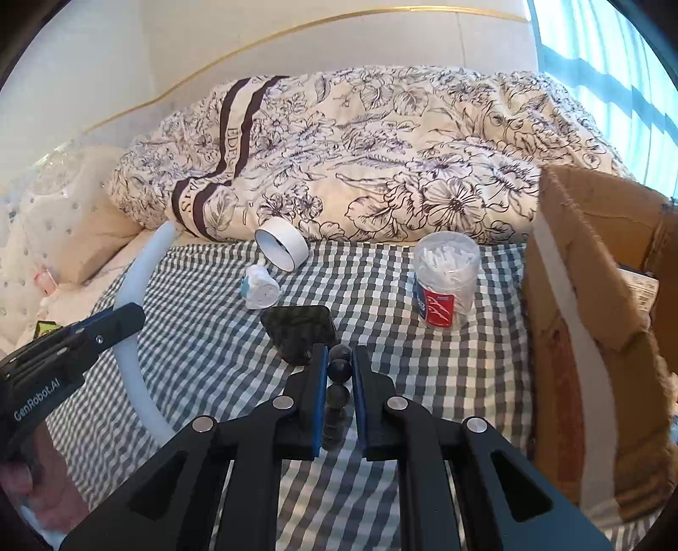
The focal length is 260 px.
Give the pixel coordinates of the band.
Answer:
[135, 297]

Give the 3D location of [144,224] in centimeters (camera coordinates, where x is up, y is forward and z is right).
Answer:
(20.2, 68.0, -64.9)

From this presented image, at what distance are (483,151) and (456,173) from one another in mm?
90

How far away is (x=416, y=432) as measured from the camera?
0.205 ft

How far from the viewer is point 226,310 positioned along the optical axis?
337mm

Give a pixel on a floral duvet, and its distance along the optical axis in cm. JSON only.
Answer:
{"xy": [382, 161], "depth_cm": 38.2}

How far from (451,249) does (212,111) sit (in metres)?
0.811

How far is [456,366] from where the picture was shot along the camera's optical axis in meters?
0.215

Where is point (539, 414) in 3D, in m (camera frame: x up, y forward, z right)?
(-0.105, 0.145, 0.162)

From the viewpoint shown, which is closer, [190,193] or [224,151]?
[190,193]

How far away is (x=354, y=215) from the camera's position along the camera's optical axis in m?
0.363

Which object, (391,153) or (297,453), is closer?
(297,453)

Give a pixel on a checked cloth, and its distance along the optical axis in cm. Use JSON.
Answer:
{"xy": [212, 339], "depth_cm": 30.4}

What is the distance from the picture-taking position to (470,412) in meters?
0.178

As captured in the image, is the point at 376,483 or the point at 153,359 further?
the point at 153,359

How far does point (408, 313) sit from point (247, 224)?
0.990 ft

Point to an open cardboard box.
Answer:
[593,297]

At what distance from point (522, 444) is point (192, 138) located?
1.002 meters

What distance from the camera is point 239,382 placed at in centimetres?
24.8

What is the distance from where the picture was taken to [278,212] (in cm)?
40.1

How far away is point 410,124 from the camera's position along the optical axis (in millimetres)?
449

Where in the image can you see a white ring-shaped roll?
(282, 244)
